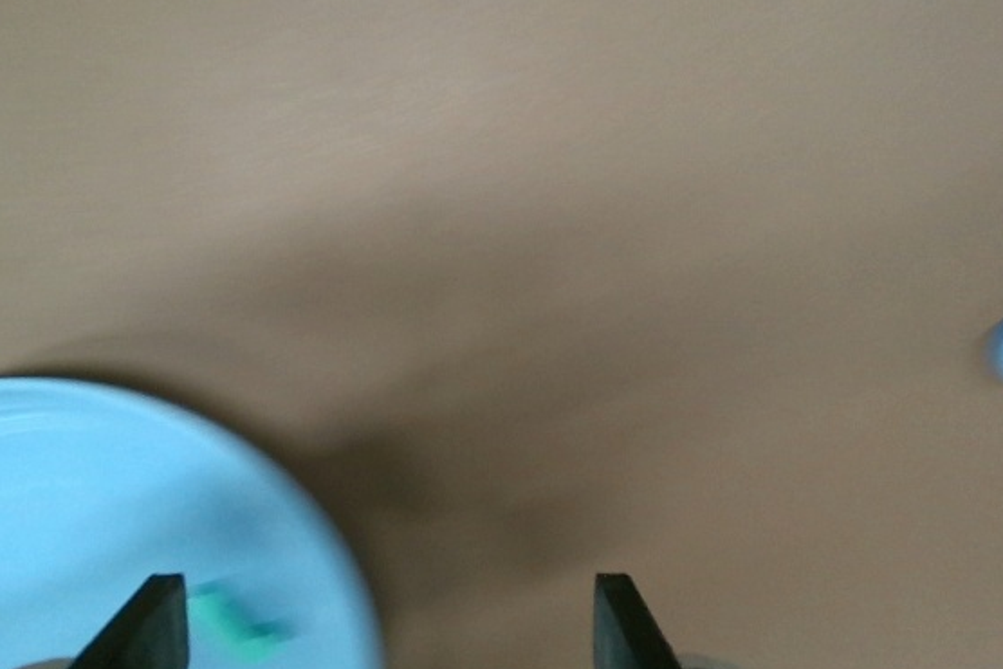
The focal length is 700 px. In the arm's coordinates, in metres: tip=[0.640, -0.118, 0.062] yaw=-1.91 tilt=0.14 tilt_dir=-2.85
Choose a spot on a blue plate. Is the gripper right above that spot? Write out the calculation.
Blue plate: at (20, 502)
Where the gripper would land: (387, 469)
Offset right in the picture ≈ -0.116 m
Offset up in the picture ≈ -0.003 m
Picture right, in the arm's axes = (cos(yaw), sin(yaw)) = (cos(-1.91), sin(-1.91)) = (-0.333, -0.943)
Picture up, in the arm's axes = (-sin(yaw), cos(yaw)) = (0.943, -0.333)
Move = offset right × picture right + offset up × picture up = -0.116 × (-0.333, -0.943) + (-0.003) × (0.943, -0.333) = (0.036, 0.110) m
New position = tip + move = (0.640, -0.118) + (0.036, 0.110) = (0.676, -0.008) m
Distance to move = √(0.036² + 0.110²) = 0.116 m
Lined up (within 0.02 m)? 0.116 ≥ 0.02, so no
